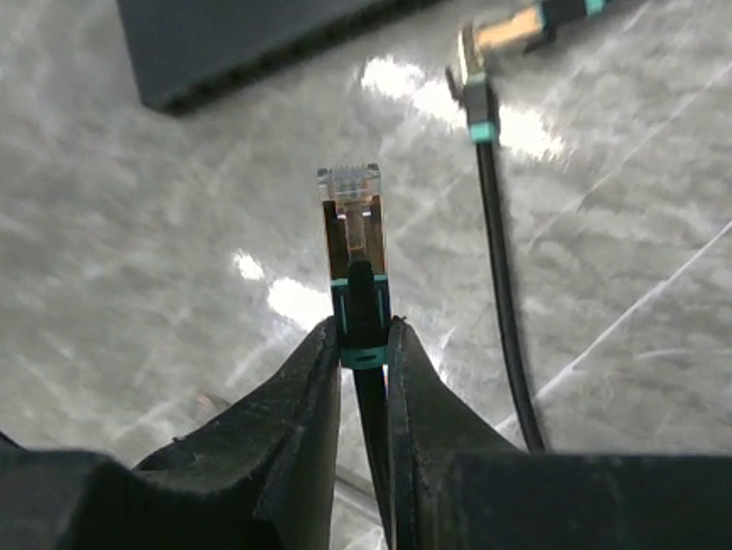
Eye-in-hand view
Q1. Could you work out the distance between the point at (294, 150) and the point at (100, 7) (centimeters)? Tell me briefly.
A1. About 12.3 centimeters apart.

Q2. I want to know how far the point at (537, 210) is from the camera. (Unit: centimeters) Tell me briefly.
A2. About 23.6 centimeters from the camera.

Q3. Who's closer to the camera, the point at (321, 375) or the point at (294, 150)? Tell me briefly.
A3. The point at (321, 375) is nearer.

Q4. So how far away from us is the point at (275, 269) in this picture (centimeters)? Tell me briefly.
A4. It's about 27.3 centimeters away.

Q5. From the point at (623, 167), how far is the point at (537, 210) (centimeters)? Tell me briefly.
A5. They're about 3.3 centimeters apart.

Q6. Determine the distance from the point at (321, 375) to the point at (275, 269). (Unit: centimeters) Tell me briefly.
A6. It comes to 16.4 centimeters.

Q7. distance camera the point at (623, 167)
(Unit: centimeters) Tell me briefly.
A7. Its depth is about 22.6 centimeters.

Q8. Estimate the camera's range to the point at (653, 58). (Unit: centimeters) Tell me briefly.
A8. It's 22.2 centimeters away.

